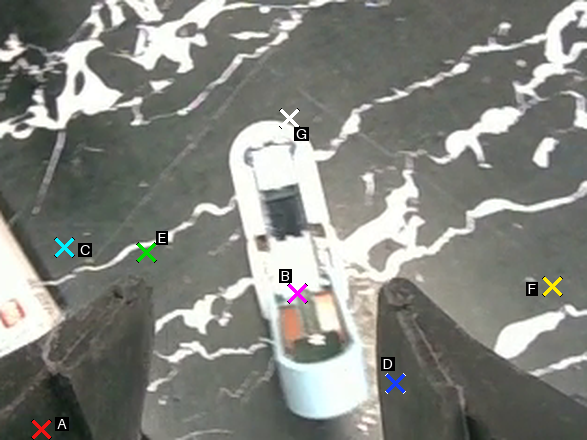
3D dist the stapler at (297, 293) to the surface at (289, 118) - 2.7 inches.
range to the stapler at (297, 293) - 9.9 inches.
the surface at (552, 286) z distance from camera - 10.8 inches.
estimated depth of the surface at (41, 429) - 3.4 inches.
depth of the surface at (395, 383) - 4.5 inches.
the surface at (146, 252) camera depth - 10.9 inches.
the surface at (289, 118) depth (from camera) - 11.3 inches.
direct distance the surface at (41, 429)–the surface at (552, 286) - 8.7 inches.
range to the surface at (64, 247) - 10.9 inches.
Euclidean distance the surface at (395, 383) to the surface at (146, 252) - 6.9 inches.
